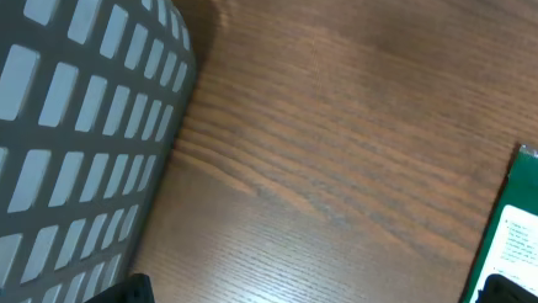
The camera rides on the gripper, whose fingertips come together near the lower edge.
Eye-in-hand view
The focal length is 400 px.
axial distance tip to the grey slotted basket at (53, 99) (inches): 3.2
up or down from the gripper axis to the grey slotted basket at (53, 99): up
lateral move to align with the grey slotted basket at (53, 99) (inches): left by 4.1
